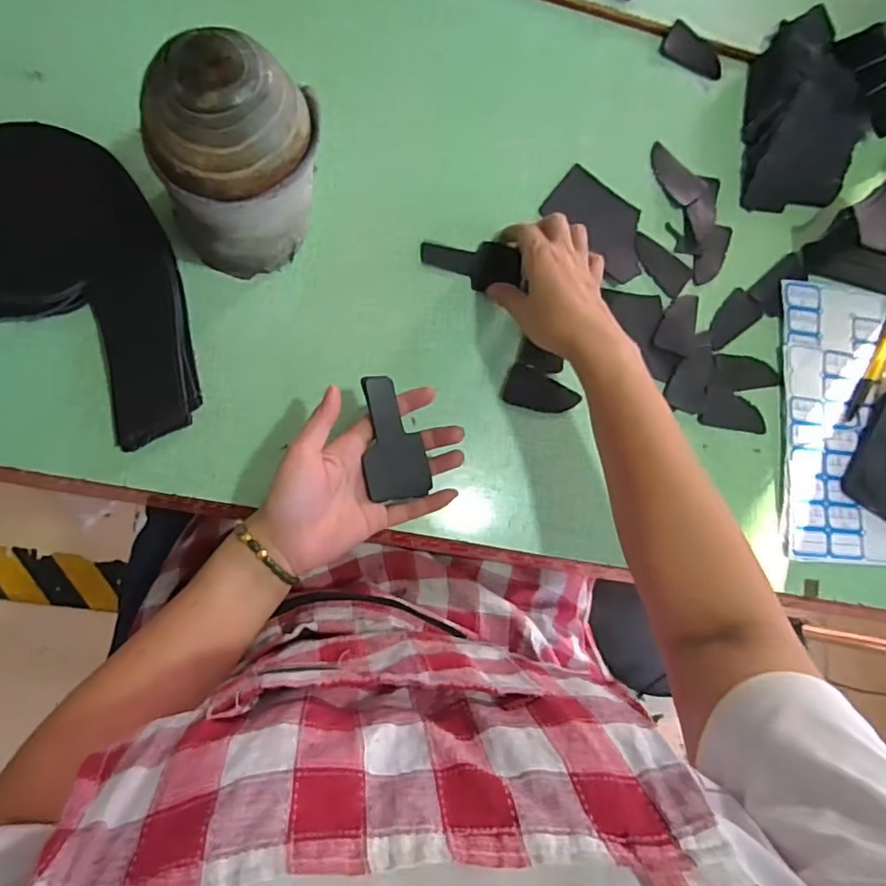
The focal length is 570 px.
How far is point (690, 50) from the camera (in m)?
0.562
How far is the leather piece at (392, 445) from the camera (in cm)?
42.2
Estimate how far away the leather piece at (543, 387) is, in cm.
49.7
